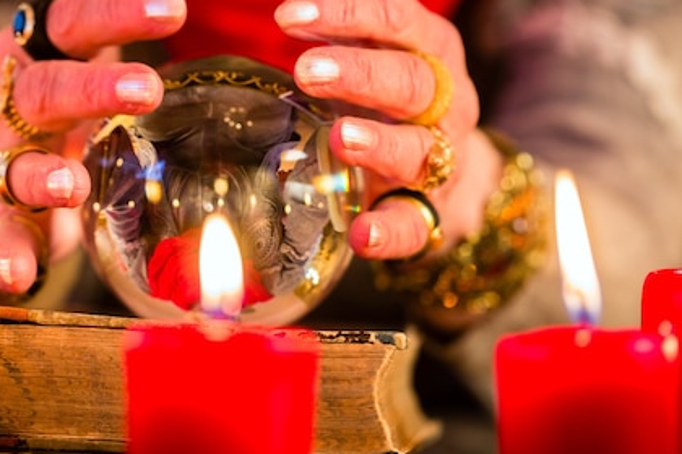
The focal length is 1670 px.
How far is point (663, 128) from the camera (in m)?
0.894
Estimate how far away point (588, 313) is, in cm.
47.1
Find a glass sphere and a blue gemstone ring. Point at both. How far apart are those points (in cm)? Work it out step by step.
Glass sphere: pixel (226, 175), depth ≈ 50.7 cm
Blue gemstone ring: pixel (36, 29), depth ≈ 58.2 cm
Difference across the image ≈ 8.4 cm
Depth difference = 58.2 - 50.7 = 7.5 cm
Total distance = sqrt(difference across the image^2 + depth difference^2) = sqrt(8.4^2 + 7.5^2) = 11.3 cm
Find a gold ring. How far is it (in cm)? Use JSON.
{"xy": [7, 107], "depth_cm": 58.5}
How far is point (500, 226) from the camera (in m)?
0.687
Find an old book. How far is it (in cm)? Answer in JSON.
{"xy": [86, 386], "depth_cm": 50.7}
